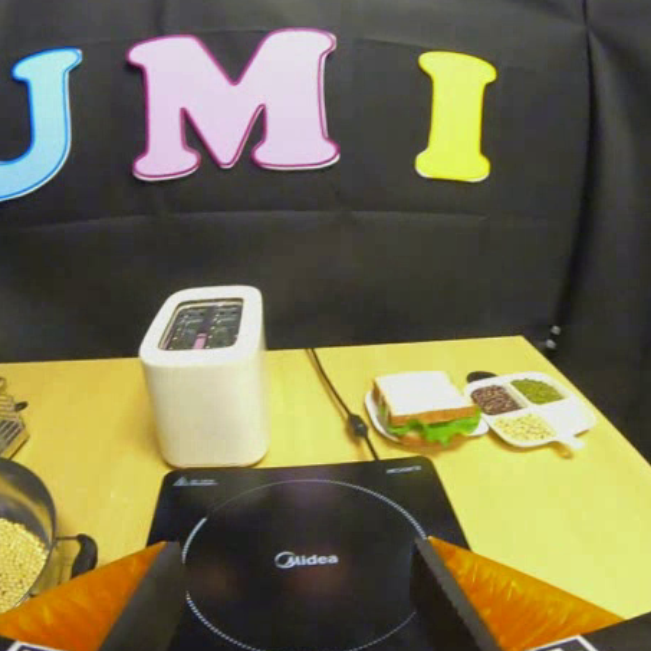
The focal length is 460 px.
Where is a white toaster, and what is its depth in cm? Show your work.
Position in the image: (201, 345)
Edge pixels: (145, 379), (264, 374)
Size in the image = sqrt((264 - 145)^2 + (379 - 374)^2) = 119 px
Physical size: about 12.8 cm
Depth = focal length * physical size / size in the image = 460 * 12.8 / 119 = 49.5 cm
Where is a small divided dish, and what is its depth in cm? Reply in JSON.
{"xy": [533, 410], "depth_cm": 56.9}
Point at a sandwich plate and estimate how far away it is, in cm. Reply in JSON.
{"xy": [374, 413], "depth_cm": 61.9}
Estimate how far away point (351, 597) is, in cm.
30.7
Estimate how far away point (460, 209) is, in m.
0.900
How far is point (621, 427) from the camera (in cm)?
91.0
